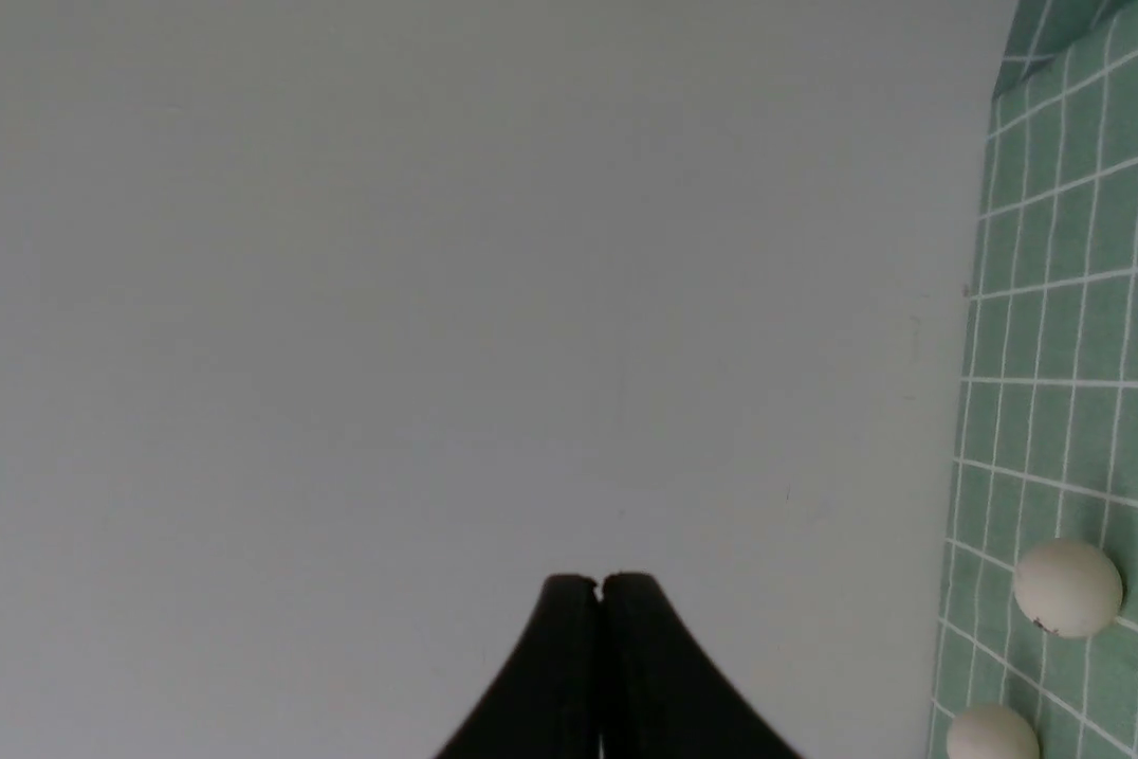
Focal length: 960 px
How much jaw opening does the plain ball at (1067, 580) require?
approx. 1.5 inches
